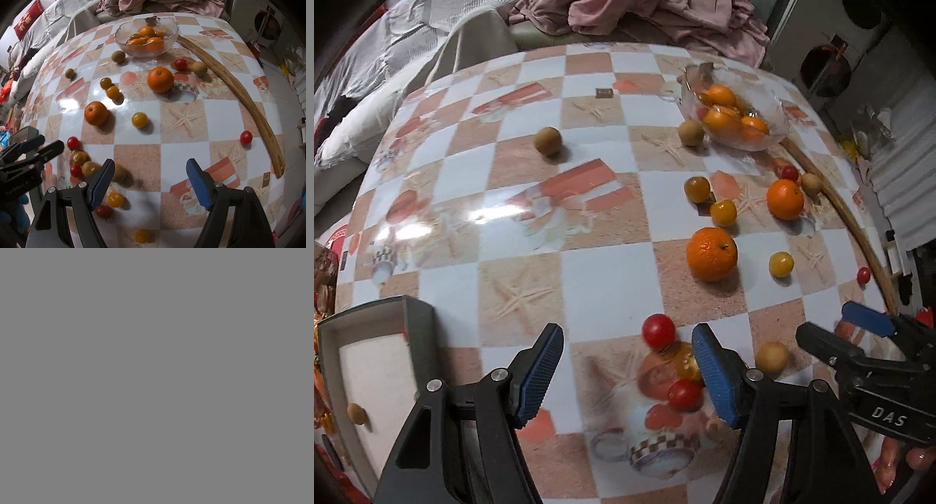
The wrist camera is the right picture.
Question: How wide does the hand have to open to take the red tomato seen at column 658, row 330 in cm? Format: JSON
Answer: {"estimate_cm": 2.0}

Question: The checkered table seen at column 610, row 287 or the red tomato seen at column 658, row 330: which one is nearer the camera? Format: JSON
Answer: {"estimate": "red tomato"}

